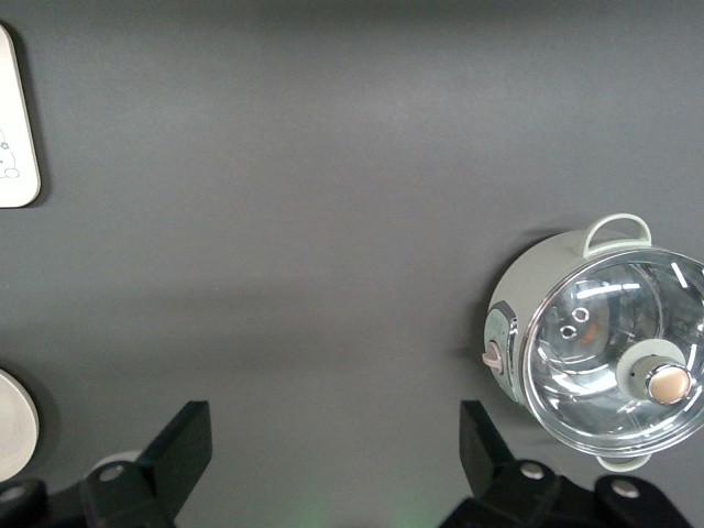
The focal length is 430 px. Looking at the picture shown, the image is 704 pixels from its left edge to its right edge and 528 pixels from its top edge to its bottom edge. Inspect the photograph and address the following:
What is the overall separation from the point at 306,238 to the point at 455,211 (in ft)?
0.639

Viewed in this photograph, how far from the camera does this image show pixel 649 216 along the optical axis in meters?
0.548

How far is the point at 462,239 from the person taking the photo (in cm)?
55.3

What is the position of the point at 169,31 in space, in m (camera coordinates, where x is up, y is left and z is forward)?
(0.274, 0.216, 0.494)

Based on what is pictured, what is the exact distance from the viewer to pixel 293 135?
1.711ft

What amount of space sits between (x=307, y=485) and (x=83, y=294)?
42.1 centimetres

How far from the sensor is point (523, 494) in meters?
0.096

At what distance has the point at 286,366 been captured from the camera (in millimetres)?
593

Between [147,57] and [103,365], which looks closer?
[147,57]

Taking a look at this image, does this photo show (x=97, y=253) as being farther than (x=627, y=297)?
Yes

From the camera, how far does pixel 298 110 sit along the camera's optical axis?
20.26 inches

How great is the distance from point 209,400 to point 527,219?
0.502 meters

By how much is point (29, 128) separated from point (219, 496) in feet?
1.864

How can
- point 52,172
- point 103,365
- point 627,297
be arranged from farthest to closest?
point 103,365
point 52,172
point 627,297

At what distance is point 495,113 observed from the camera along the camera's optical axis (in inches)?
20.37

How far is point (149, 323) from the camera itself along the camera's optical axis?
1.892 ft

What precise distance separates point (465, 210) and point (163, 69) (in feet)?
1.334

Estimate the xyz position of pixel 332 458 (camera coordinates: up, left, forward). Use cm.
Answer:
(-28.5, 3.3, 62.7)

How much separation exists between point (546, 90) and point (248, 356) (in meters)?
0.514

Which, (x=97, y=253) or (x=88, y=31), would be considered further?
(x=97, y=253)

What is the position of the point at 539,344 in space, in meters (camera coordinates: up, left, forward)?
(-0.089, -0.208, 0.478)

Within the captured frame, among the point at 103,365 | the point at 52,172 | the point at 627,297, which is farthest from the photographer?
the point at 103,365

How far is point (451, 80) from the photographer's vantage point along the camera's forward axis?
20.01 inches
